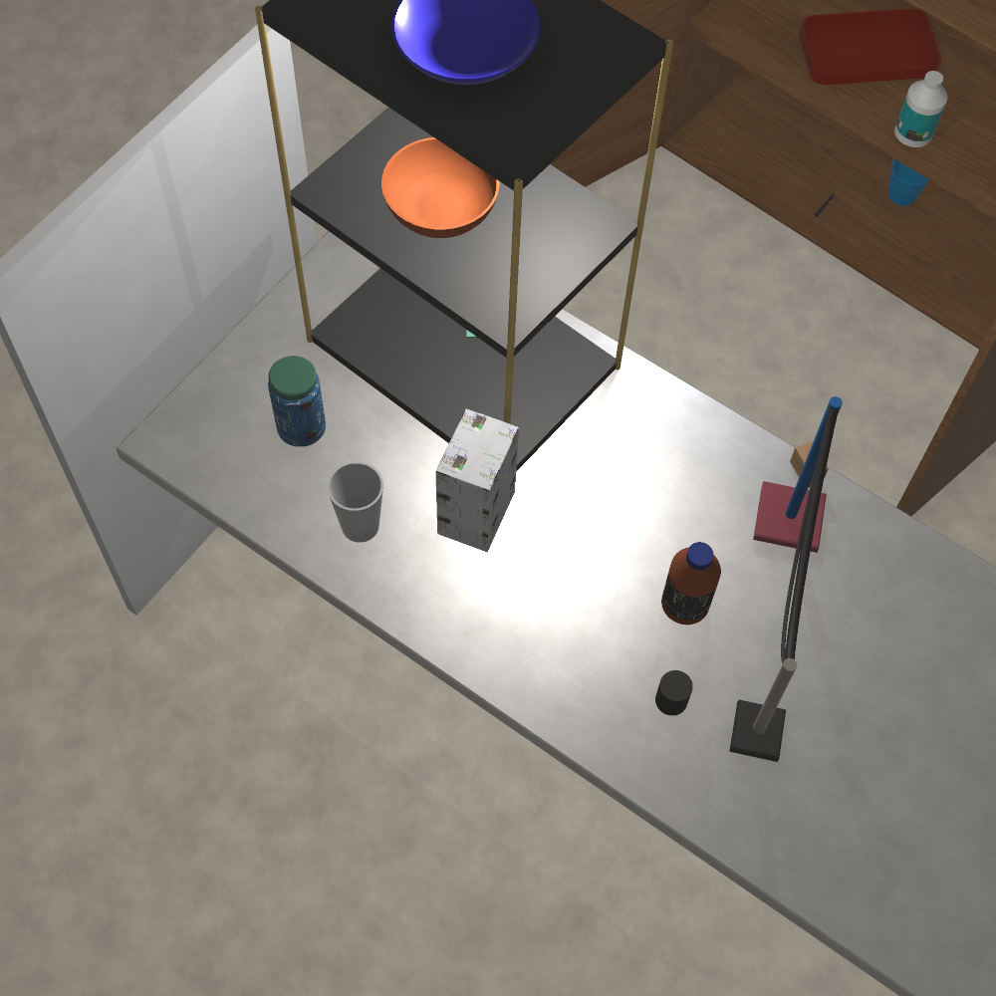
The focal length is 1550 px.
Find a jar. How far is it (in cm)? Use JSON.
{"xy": [297, 400], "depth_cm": 189.0}
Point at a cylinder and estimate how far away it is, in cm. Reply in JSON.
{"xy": [673, 692], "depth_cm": 178.7}
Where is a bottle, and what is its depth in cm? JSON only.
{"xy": [691, 584], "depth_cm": 179.2}
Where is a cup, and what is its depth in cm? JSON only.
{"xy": [357, 493], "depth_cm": 191.0}
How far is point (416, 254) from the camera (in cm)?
176.0
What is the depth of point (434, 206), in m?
1.788
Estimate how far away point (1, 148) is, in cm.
307.0
